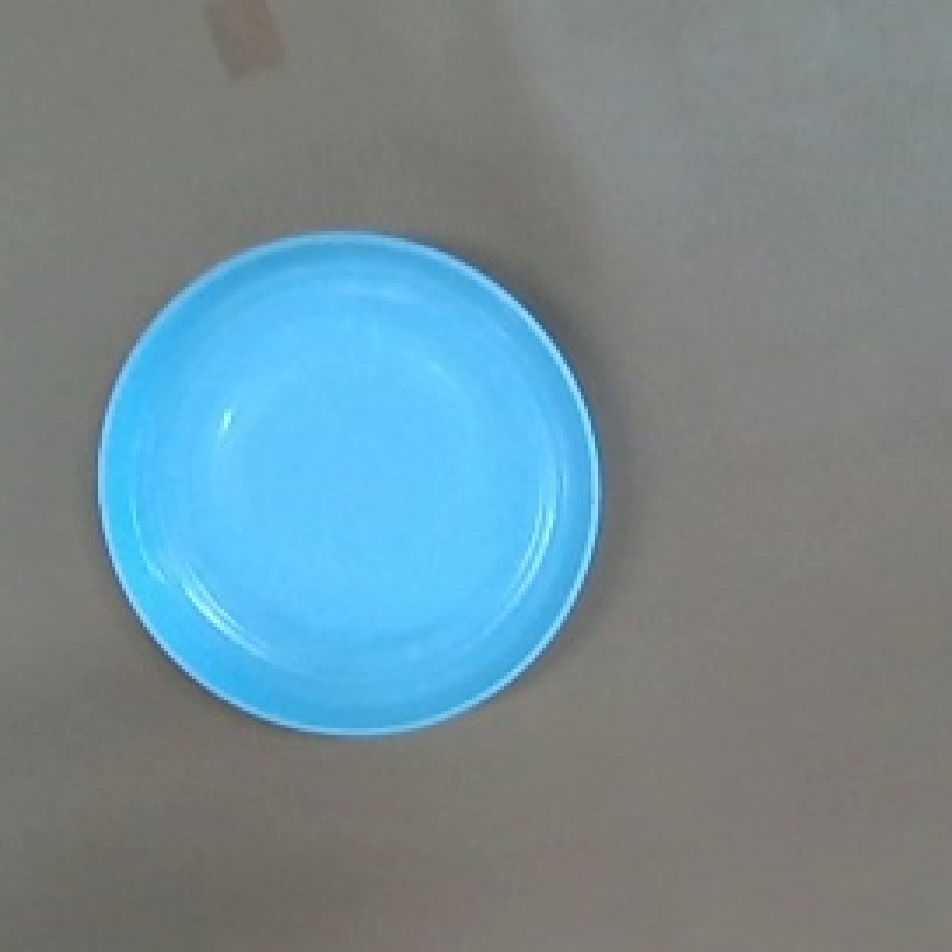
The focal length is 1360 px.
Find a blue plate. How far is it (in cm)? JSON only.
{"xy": [344, 442], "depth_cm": 54.6}
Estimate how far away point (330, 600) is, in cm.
56.1
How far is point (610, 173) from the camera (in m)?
0.53
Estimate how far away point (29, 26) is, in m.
0.51
